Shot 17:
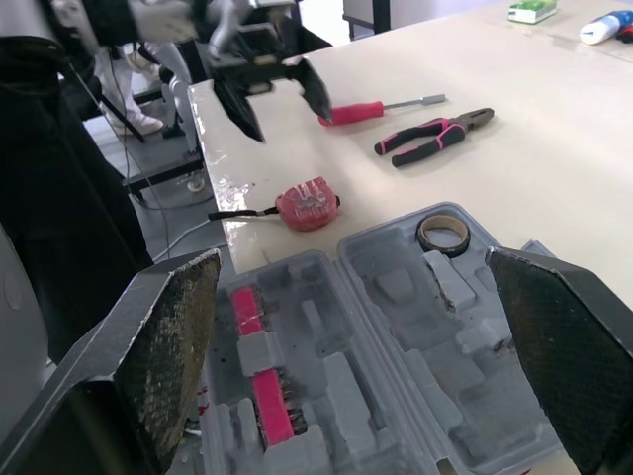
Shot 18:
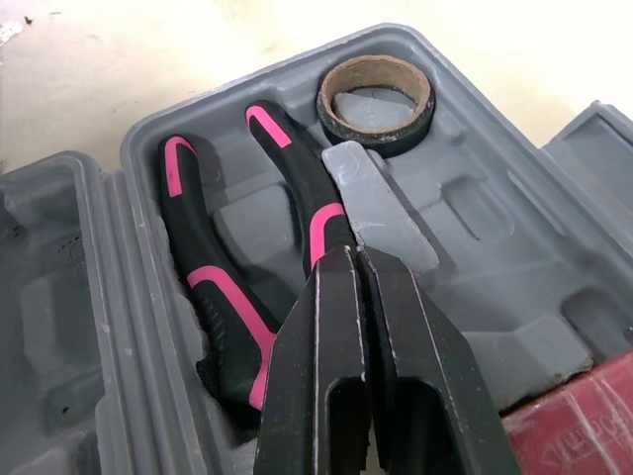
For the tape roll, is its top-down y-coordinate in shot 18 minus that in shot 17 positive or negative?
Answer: negative
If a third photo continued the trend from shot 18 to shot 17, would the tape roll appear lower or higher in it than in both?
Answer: lower
